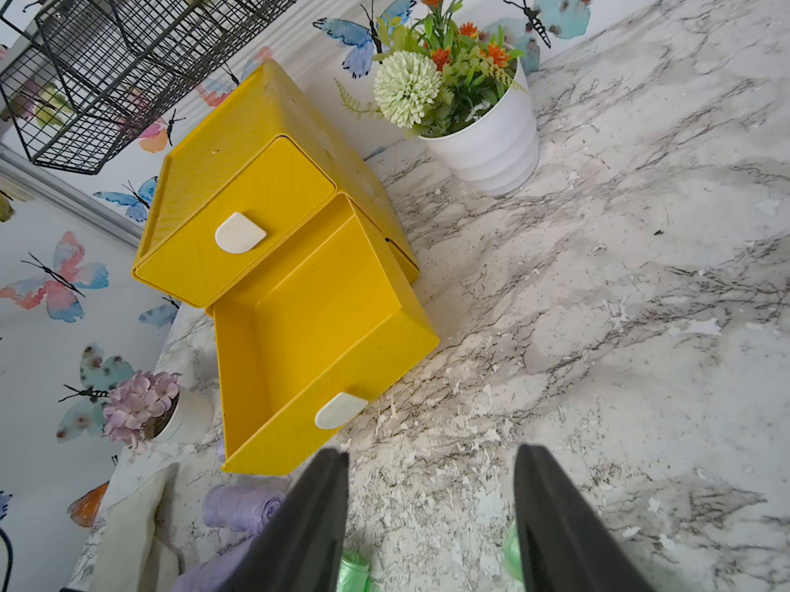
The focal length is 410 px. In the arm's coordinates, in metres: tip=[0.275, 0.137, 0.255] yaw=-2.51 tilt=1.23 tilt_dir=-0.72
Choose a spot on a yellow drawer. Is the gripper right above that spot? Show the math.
Yellow drawer: at (322, 324)
Where the gripper would land: (630, 565)
Gap right in the picture ~ -0.215 m
Gap up in the picture ~ 0.180 m
Picture right, in the arm's axes = (cos(yaw), sin(yaw)) = (cos(-2.51), sin(-2.51)) = (-0.807, -0.590)
Picture up, in the arm's axes = (-sin(yaw), cos(yaw)) = (0.590, -0.807)
Move = gap right * picture right + gap up * picture up = -0.215 * (-0.807, -0.590) + 0.180 * (0.590, -0.807) = (0.280, -0.018) m
New position = tip + move = (0.275, 0.137) + (0.280, -0.018) = (0.555, 0.119) m
Distance to move = sqrt(0.280**2 + (-0.018)**2) = 0.281 m
Lined up (within 0.02 m)? 0.281 >= 0.02, so no
